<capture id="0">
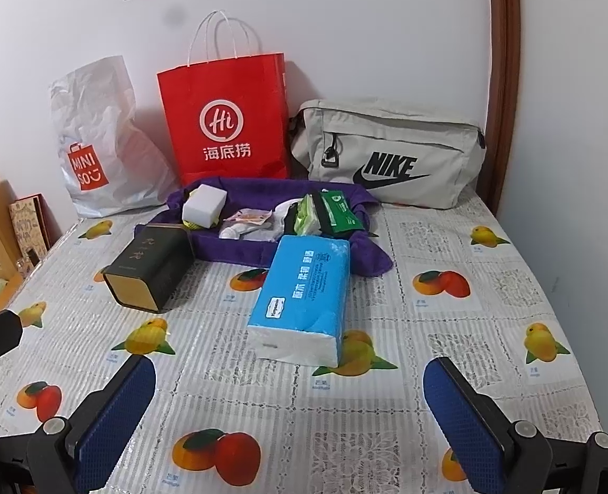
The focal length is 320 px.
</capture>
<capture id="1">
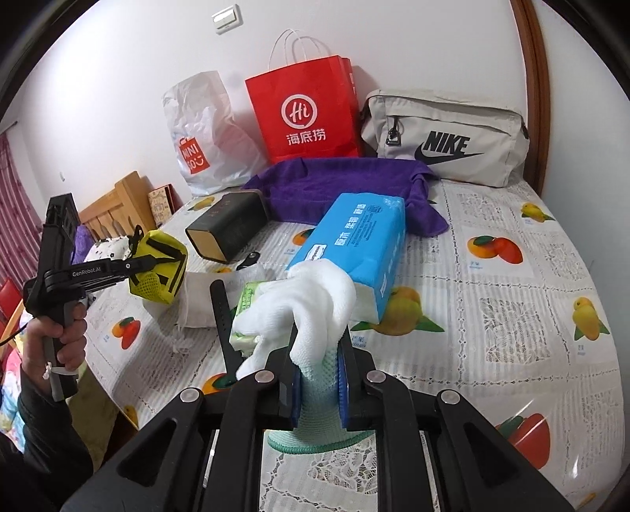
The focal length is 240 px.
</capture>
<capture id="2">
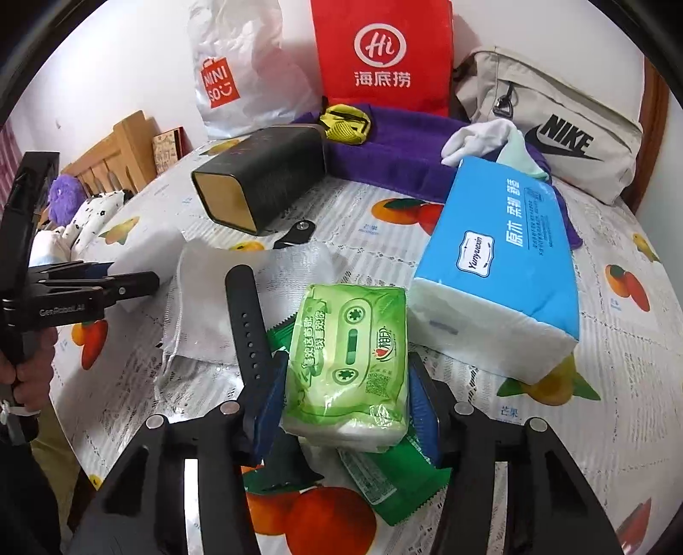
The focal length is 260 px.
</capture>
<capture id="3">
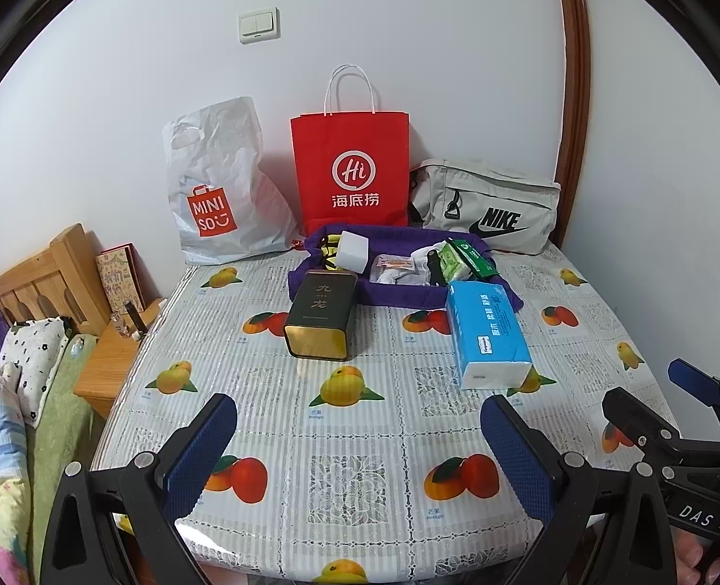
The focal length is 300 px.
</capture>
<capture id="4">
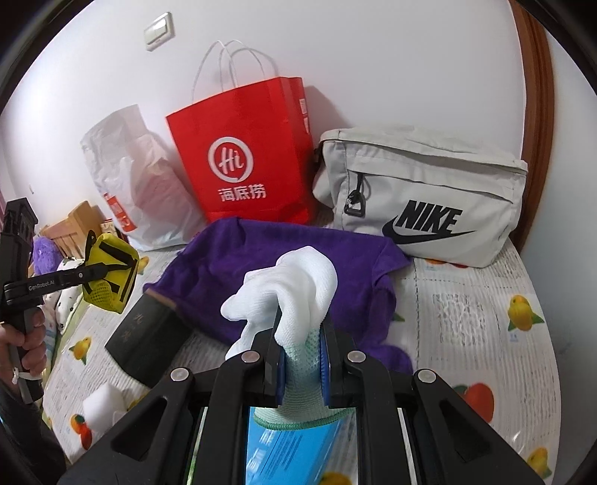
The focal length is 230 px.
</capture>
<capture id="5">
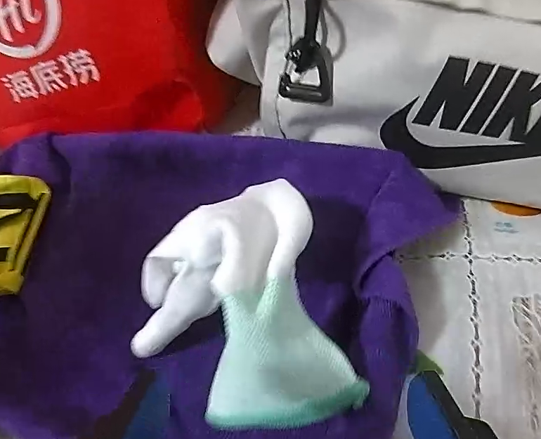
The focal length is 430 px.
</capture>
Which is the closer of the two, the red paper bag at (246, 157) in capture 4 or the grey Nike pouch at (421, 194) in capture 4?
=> The grey Nike pouch.
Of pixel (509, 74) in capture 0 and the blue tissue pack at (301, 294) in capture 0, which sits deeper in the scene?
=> Pixel (509, 74) in capture 0.
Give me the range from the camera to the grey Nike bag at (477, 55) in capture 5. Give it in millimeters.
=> Approx. 189mm.
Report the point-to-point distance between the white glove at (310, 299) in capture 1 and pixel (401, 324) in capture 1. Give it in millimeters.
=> Approx. 142mm.
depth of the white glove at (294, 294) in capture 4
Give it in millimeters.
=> Approx. 100mm.
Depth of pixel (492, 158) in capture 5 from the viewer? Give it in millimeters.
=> Approx. 218mm.
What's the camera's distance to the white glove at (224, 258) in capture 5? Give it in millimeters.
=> Approx. 160mm.
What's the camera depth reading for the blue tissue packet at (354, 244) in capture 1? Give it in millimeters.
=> Approx. 224mm.
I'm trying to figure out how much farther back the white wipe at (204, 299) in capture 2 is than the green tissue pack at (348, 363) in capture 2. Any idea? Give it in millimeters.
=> Approx. 43mm.
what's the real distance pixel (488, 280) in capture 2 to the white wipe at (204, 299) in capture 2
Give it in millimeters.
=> Approx. 158mm.
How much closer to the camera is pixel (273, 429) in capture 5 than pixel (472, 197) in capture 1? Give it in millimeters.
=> 182mm.
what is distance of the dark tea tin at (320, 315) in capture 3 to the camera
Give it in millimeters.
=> Approx. 360mm.
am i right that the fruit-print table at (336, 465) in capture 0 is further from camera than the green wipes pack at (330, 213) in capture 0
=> No.
